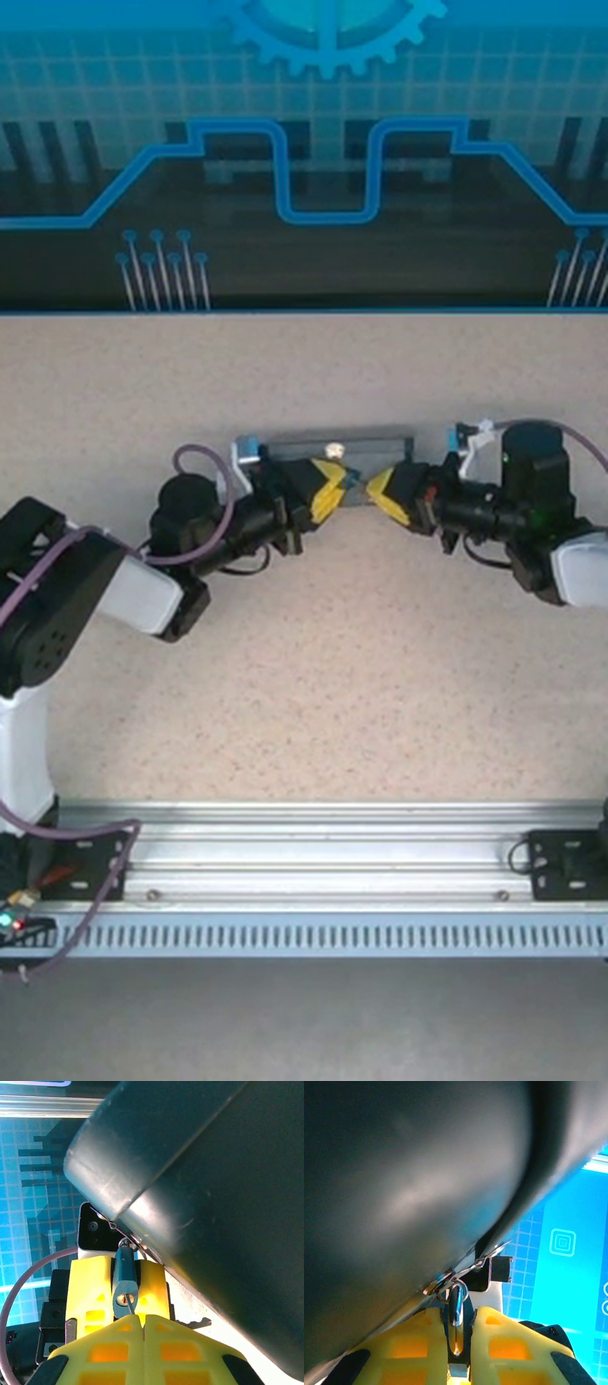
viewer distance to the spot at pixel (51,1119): 27.7 in
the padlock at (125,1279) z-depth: 4.2 in
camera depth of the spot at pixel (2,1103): 25.4 in
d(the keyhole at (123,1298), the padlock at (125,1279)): 0.4 in
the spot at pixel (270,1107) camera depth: 1.8 in
